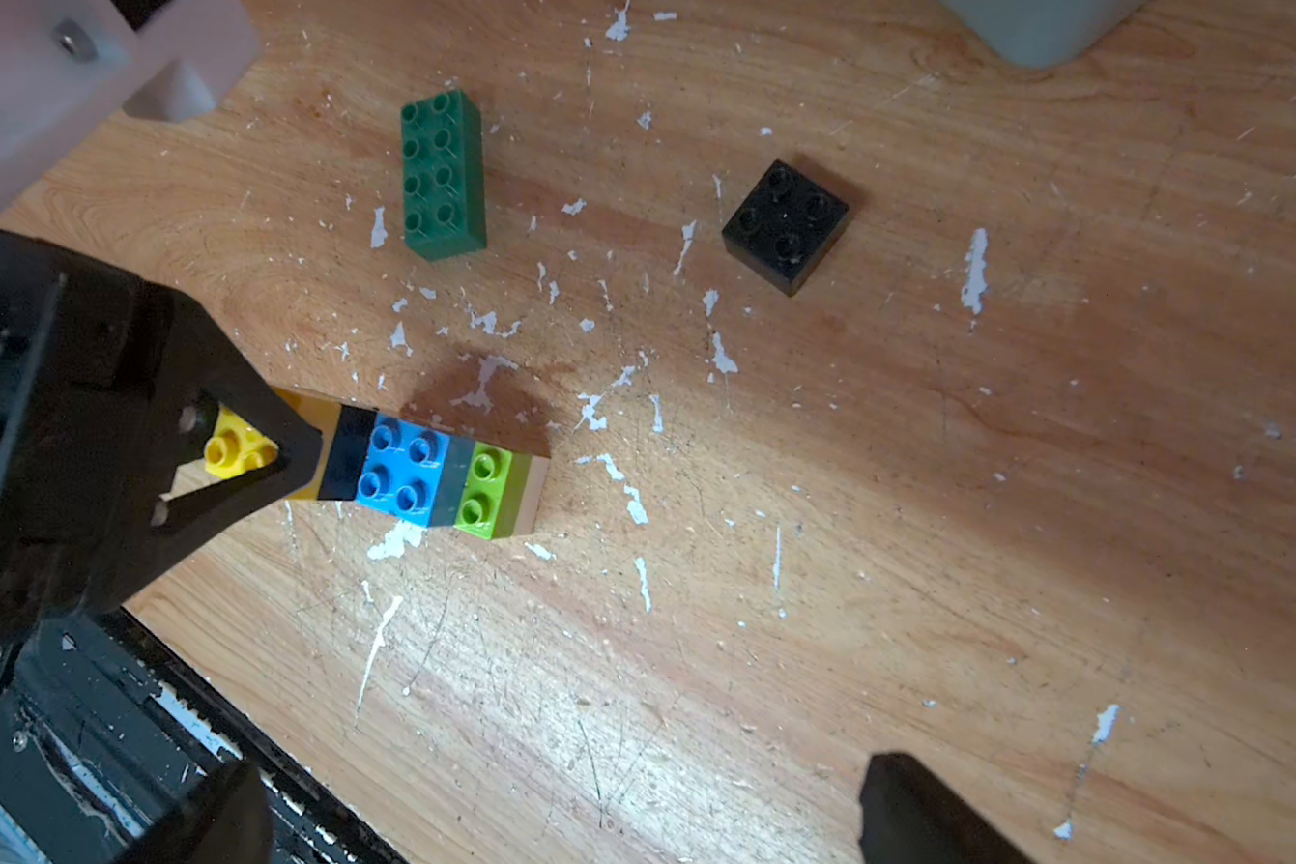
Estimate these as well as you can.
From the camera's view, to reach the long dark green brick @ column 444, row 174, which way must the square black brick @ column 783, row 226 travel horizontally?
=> left
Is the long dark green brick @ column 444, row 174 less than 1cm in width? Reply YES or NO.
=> NO
